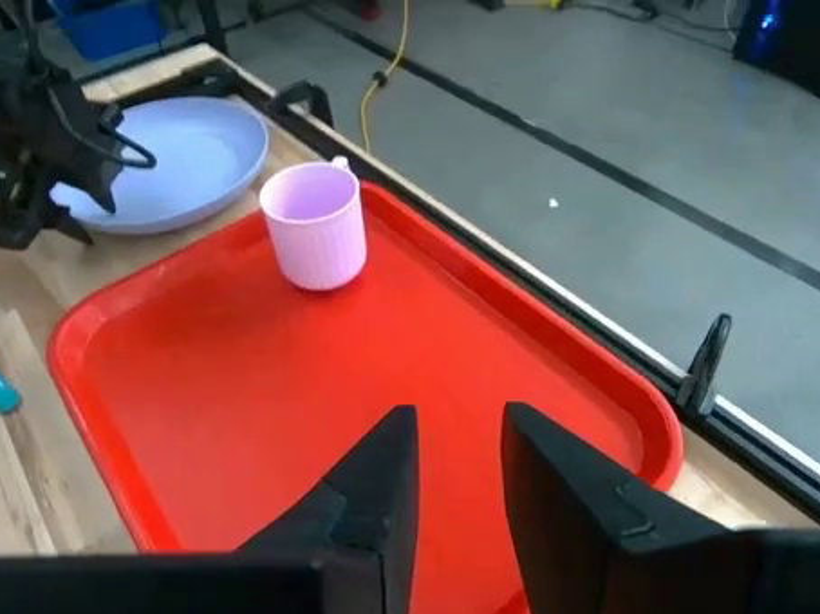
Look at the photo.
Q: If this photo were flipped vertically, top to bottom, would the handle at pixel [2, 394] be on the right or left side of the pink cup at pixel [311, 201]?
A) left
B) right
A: A
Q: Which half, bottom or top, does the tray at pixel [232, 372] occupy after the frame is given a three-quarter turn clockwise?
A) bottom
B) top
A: A
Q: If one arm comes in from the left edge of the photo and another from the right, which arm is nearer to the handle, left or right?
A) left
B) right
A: A
